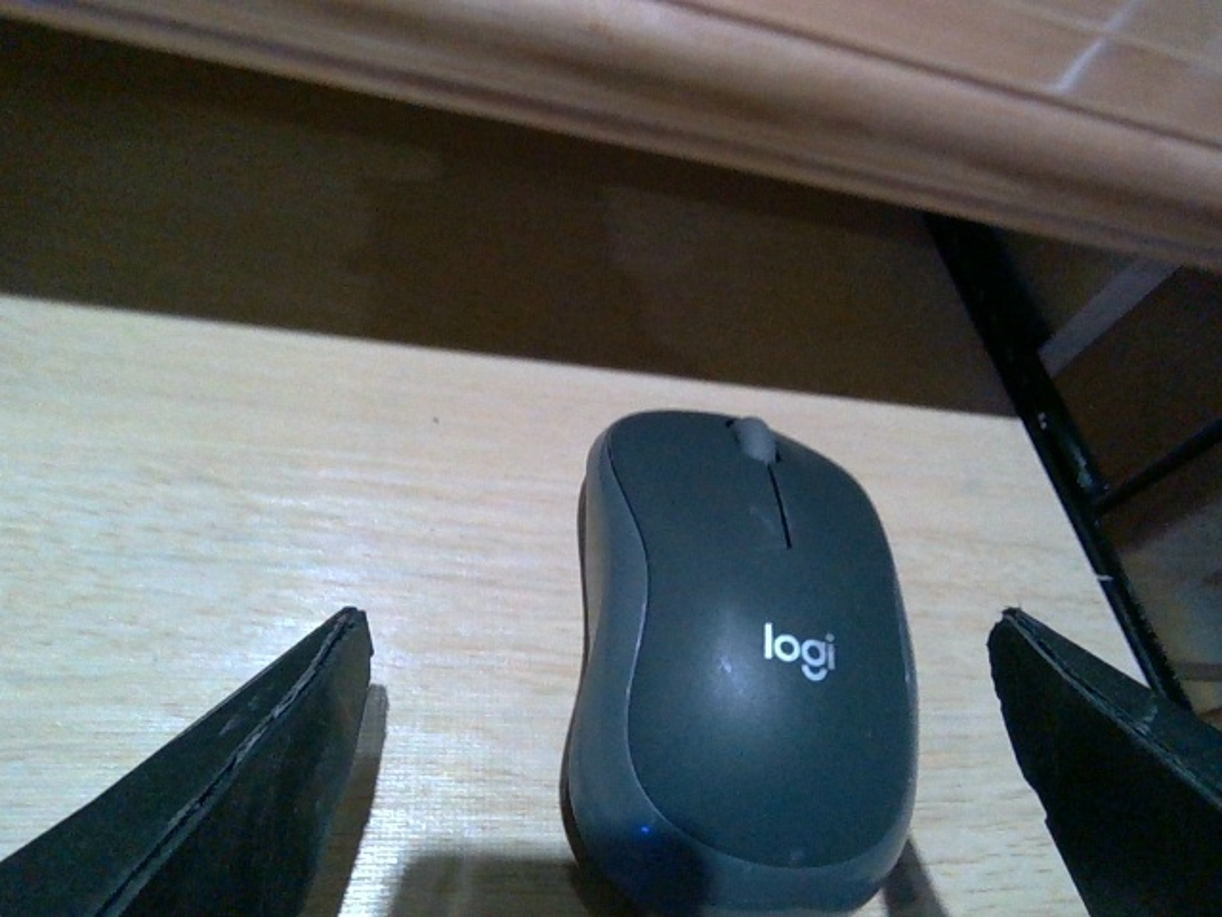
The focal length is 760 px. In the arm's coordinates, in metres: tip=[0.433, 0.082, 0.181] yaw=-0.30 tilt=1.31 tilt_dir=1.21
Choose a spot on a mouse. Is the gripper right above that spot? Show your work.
Mouse: pixel (745, 669)
Going straight down, the gripper lands at: (642, 689)
Error right in the image ≈ 0.014 m
Error up in the image ≈ 0.002 m
Image right, in the arm's axes = (cos(yaw), sin(yaw)) = (cos(-0.30), sin(-0.30)) = (0.955, -0.296)
Image up, in the arm's axes = (-sin(yaw), cos(yaw)) = (0.296, 0.955)
Move = error right × image right + error up × image up = 0.014 × (0.955, -0.296) + 0.002 × (0.296, 0.955) = (0.014, -0.002) m
Goal = tip + move = (0.433, 0.082) + (0.014, -0.002) = (0.447, 0.080) m
Distance to move = √(0.014² + (-0.002)²) = 0.014 m
Lined up (within 0.02 m)? 0.014 < 0.02, so yes
